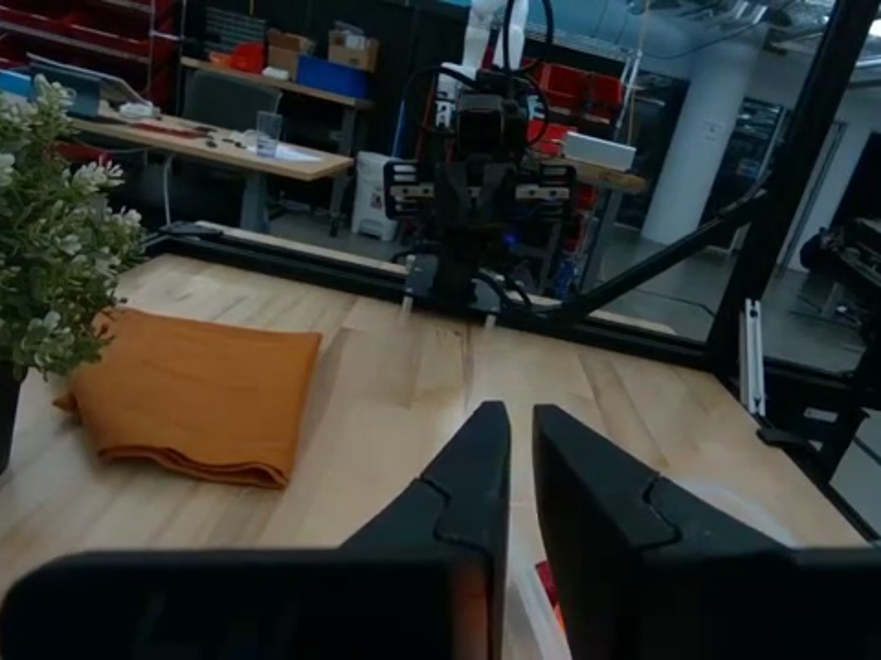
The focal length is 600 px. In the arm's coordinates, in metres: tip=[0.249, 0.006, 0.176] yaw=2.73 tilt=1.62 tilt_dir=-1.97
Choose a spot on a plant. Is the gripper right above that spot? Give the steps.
Plant: at (6, 241)
Spot straight below the gripper: below the image
Error right in the image ~ -0.203 m
Error up in the image ~ 0.150 m
Image right, in the arm's axes = (cos(yaw), sin(yaw)) = (cos(2.73), sin(2.73)) = (-0.916, 0.400)
Image up, in the arm's axes = (-sin(yaw), cos(yaw)) = (-0.400, -0.916)
Move = error right * image right + error up * image up = -0.203 * (-0.916, 0.400) + 0.150 * (-0.400, -0.916) = (0.126, -0.219) m
Target = tip + move = (0.249, 0.006) + (0.126, -0.219) = (0.375, -0.213) m
Length of the move = sqrt(0.126**2 + (-0.219)**2) = 0.253 m
Lined up (within 0.02 m)? 0.253 >= 0.02, so no
